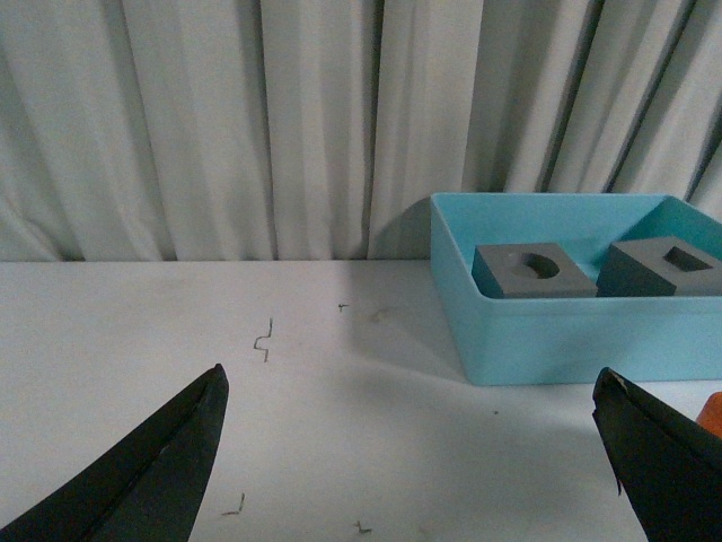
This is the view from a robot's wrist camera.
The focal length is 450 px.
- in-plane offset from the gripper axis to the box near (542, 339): Right 0.146 meters, down 0.167 meters
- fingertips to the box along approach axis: 0.227 meters
